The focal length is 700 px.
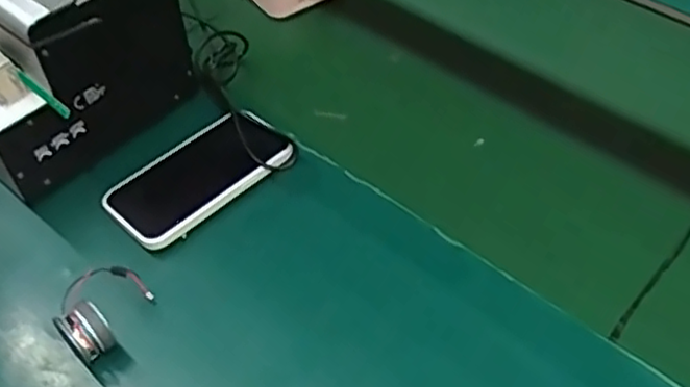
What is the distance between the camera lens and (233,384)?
1.528 ft

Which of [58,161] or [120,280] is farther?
[58,161]

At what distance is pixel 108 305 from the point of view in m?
0.48

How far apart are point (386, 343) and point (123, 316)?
0.596 feet

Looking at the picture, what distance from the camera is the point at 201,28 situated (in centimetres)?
70.7

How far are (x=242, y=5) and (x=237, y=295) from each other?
0.38m

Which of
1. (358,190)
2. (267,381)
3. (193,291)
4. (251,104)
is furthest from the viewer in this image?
(251,104)

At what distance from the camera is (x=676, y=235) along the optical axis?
56.1 centimetres

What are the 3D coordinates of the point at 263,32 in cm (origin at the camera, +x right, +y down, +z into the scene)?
(-8.9, -17.4, 76.2)

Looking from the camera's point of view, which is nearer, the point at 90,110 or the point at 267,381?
the point at 267,381

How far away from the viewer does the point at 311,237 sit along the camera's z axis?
21.11 inches

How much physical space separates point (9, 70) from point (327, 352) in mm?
320

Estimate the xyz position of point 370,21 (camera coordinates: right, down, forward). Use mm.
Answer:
(29, -196, 800)

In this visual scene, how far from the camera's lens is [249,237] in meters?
0.54

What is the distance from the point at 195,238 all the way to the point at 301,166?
0.345ft

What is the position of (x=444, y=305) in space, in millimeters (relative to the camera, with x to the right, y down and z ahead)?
(68, 77, 483)

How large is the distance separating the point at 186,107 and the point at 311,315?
24.4 centimetres

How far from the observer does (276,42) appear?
76.8 cm

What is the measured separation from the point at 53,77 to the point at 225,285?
0.652ft

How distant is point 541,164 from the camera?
0.62 m

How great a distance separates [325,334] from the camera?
18.97 inches

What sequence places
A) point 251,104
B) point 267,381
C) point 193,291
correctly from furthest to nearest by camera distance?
point 251,104 → point 193,291 → point 267,381

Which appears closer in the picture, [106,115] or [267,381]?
[267,381]
